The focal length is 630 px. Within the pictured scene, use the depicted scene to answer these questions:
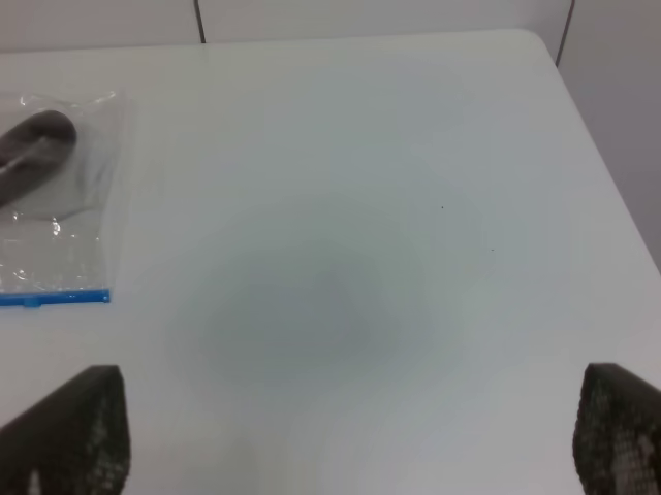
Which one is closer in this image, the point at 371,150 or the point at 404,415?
the point at 404,415

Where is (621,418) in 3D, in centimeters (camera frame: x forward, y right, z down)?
(10.3, 4.7, 2.7)

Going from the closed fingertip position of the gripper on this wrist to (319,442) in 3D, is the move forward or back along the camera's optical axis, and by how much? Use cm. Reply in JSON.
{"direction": "forward", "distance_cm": 25.2}

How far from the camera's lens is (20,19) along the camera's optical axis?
2.123 feet

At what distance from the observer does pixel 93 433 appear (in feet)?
0.34

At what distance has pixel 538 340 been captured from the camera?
1.379ft

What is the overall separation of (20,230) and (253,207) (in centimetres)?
18.1

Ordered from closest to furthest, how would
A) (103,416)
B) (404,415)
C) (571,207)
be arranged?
(103,416)
(404,415)
(571,207)

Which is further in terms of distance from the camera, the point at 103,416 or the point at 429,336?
the point at 429,336

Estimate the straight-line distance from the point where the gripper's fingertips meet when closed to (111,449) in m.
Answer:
0.04

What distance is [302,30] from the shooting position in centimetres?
68.1

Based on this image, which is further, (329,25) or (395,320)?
(329,25)

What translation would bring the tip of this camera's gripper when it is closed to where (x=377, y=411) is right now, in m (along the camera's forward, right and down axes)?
(0.265, 0.025, 0.070)

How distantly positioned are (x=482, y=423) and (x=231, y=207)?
0.26 meters

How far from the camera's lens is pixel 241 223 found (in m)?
0.50

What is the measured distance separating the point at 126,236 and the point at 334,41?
33.0 centimetres

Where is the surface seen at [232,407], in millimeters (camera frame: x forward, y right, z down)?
(389, -62, 98)

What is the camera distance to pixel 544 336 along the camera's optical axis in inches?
16.65

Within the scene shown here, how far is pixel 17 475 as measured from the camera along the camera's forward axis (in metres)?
0.08

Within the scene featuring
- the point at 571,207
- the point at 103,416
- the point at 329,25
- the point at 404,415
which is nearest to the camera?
the point at 103,416

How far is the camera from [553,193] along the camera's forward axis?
521 millimetres

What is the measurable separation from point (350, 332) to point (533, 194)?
8.12 inches

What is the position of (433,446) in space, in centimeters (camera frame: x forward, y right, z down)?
(37.1, 5.9, 11.6)

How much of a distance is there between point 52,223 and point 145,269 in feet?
0.31

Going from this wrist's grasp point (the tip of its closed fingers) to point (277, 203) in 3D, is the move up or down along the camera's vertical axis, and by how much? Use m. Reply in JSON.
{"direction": "up", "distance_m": 0.067}

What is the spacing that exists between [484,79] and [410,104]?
0.09m

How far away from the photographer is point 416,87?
0.63m
